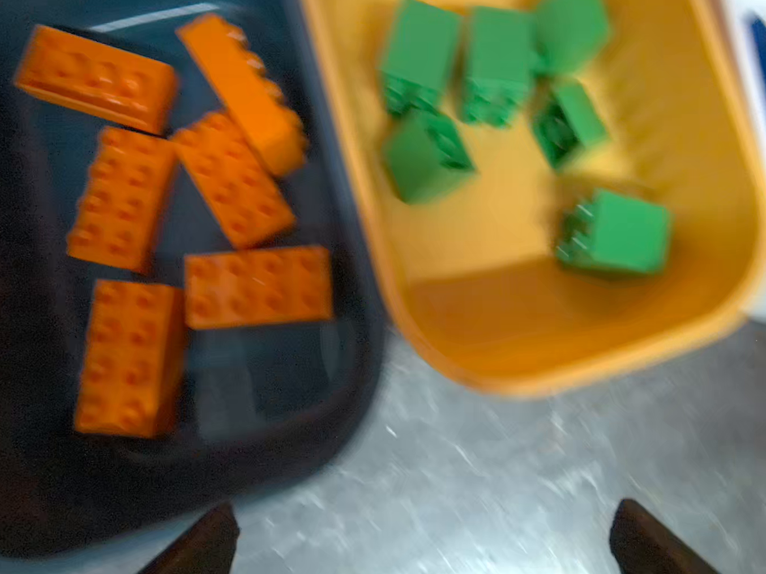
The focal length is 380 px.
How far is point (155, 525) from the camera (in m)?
0.127
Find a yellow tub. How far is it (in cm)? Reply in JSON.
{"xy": [524, 328], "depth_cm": 20.5}
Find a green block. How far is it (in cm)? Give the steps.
Location: (418, 62)
Edges: (386, 51), (452, 72)
Apparent span = √((452 - 386)² + (72 - 51)²) = 69 px
Real span ≈ 3.3 cm
Distance = focal length × real span / apparent span = 380 × 3.3 / 69 = 18.2 cm
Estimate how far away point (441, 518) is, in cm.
19.7
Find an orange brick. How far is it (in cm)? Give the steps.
Location: (75, 72)
Edges: (87, 112), (107, 45)
Apparent span = √((107 - 87)² + (112 - 45)²) = 70 px
Real span ≈ 3.4 cm
Distance = focal length × real span / apparent span = 380 × 3.4 / 70 = 18.5 cm
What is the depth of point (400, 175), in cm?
19.6
